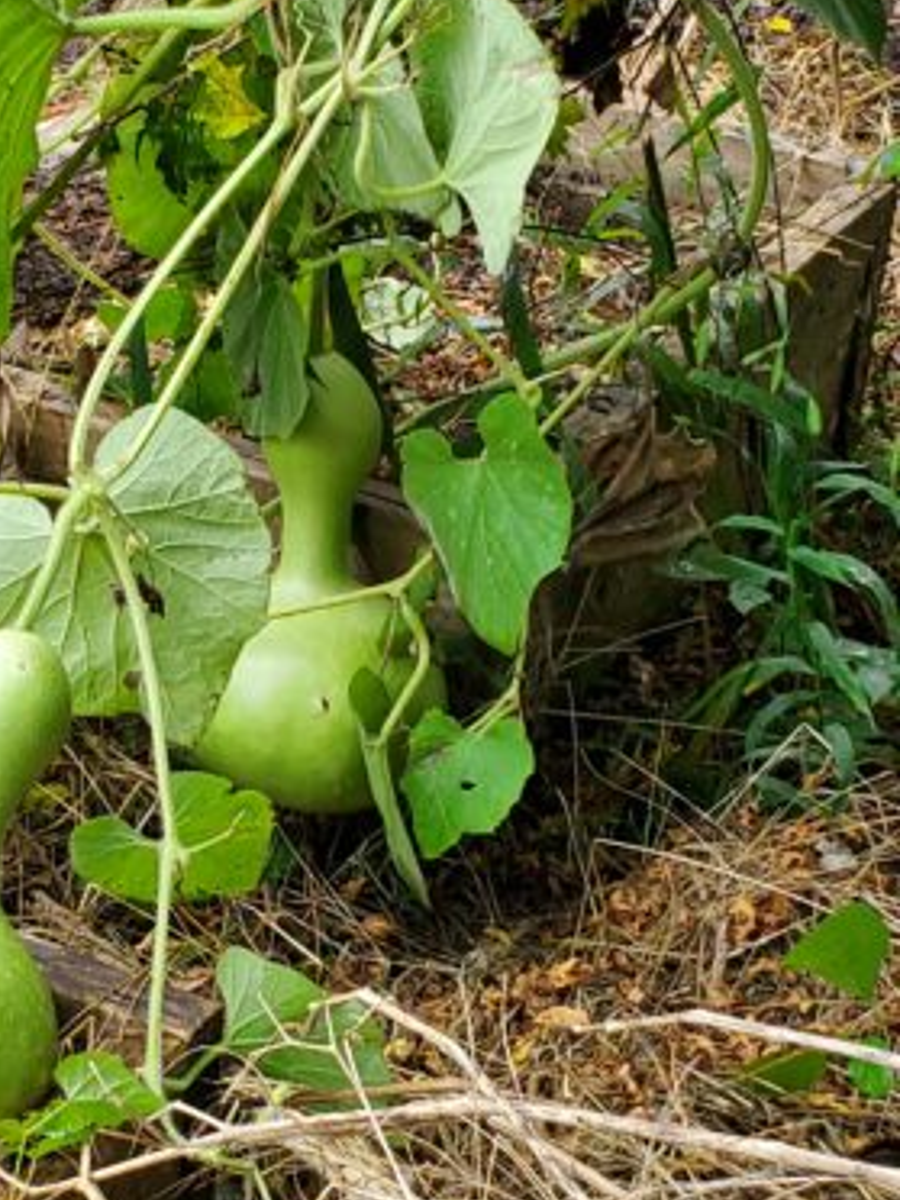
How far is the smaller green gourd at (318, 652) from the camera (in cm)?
185.4
